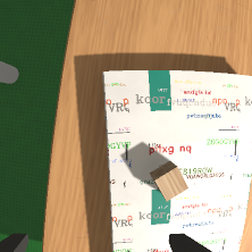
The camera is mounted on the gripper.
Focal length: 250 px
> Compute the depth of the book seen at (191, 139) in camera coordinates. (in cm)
roughly 25.1 cm
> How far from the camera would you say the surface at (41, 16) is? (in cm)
roughly 112.2 cm
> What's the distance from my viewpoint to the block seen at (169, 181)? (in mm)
roughly 226 mm
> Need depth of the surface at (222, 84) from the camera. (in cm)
roughly 25.0 cm
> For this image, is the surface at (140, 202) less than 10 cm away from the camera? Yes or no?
no
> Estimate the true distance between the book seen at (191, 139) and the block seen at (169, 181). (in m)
roughly 0.053 m
